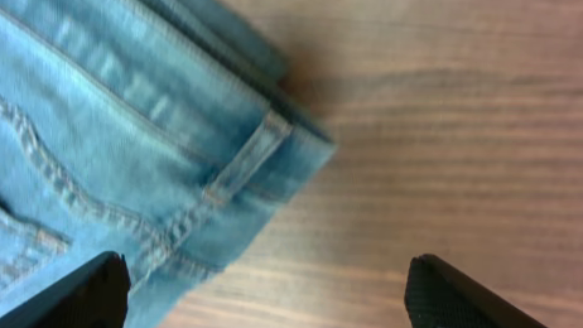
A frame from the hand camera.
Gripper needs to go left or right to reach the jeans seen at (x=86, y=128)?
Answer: Left, judging by the image.
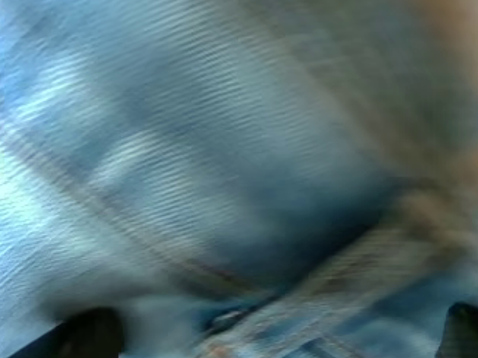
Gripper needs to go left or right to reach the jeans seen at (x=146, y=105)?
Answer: Left, judging by the image.
